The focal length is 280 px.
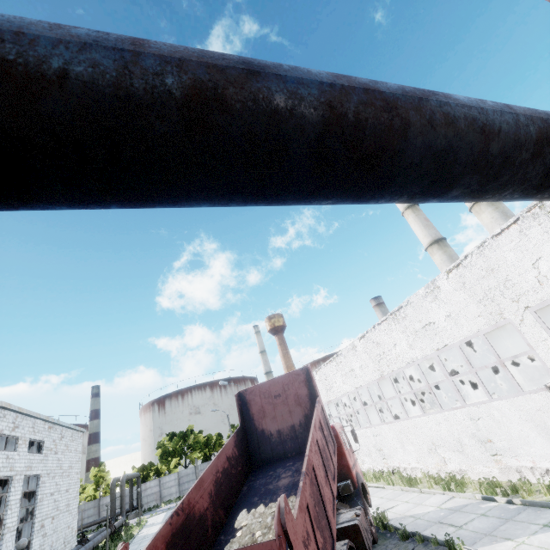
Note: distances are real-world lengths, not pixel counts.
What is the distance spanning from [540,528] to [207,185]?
11883mm

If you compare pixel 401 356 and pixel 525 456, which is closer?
pixel 525 456

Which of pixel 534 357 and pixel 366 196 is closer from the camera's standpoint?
pixel 366 196

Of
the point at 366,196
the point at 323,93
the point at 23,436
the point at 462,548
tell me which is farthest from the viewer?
the point at 23,436

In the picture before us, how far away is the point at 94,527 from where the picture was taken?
41.4 meters

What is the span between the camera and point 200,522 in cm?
637

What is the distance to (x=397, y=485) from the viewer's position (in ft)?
48.0

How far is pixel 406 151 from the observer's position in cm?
123

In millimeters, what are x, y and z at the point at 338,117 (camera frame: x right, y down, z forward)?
(247, -615, 1073)

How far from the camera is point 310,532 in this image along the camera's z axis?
4.54 metres

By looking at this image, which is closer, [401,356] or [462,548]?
[462,548]

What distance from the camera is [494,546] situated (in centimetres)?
720

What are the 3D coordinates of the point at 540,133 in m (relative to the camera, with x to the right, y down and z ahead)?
(1.48, -0.79, 1.54)

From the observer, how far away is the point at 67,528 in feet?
88.8

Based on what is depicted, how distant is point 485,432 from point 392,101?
1488cm

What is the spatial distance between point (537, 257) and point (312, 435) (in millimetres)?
9296

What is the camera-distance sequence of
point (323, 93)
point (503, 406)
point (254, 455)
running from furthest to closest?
1. point (503, 406)
2. point (254, 455)
3. point (323, 93)

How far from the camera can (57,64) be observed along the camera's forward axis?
0.75m

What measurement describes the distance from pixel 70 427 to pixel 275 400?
31.8m

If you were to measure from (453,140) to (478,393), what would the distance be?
28384mm

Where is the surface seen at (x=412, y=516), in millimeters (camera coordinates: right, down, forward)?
(5214, 9202, 10461)

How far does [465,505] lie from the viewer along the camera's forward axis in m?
9.93

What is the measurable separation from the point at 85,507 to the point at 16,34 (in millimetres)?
62258
